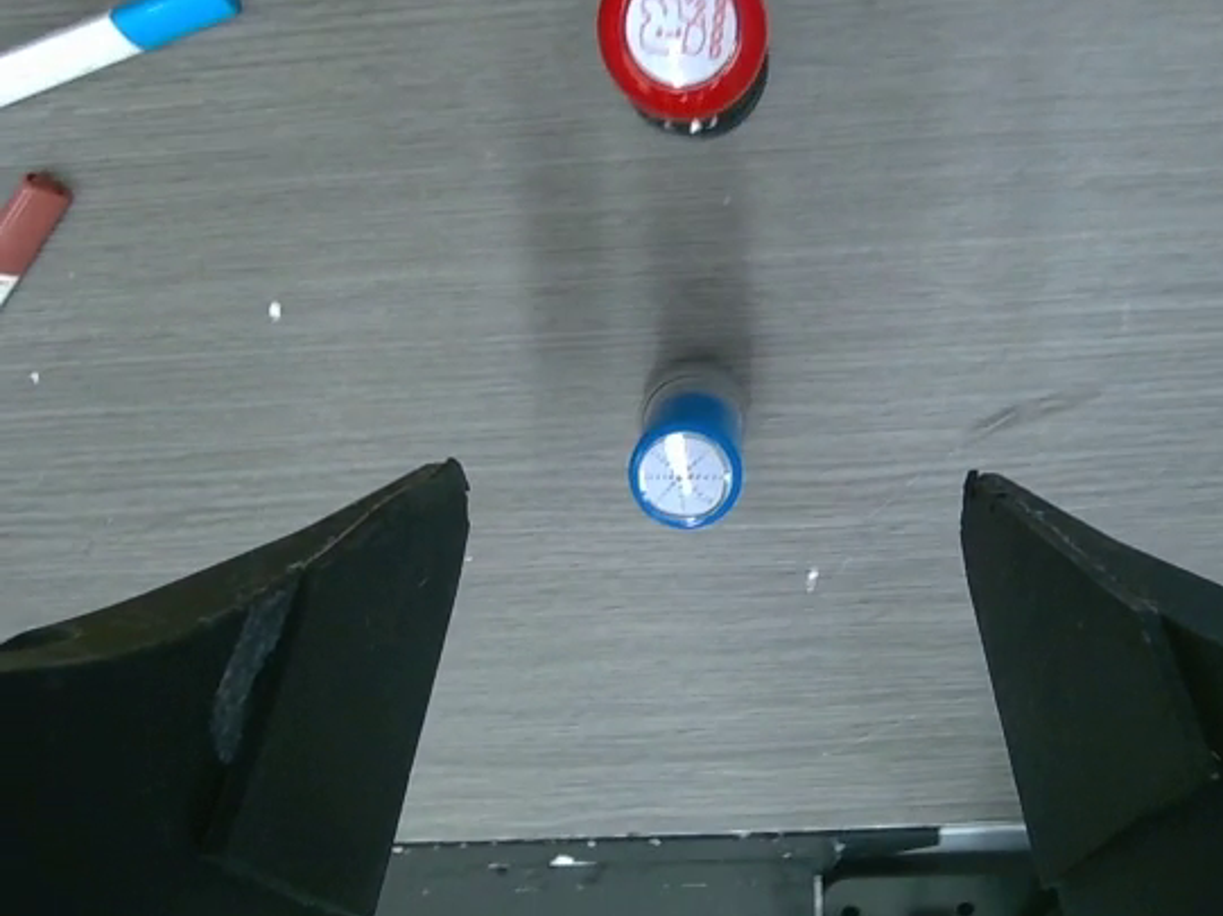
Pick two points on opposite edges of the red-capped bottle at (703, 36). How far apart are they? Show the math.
Actual size ≈ 3.5 cm
Edges: (597, 36), (767, 36)
Apparent size = 767 − 597 = 170 px
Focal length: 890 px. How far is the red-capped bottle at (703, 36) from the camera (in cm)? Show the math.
Depth = focal length × actual size ÷ apparent size = 890 × 3.5 ÷ 170 = 18.3 cm
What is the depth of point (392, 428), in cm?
27.5
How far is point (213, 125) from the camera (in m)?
0.254
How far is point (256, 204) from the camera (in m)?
0.260
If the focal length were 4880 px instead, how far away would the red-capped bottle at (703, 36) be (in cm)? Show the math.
Depth = focal length × actual size ÷ apparent size = 4880 × 3.5 ÷ 170 = 100.5 cm
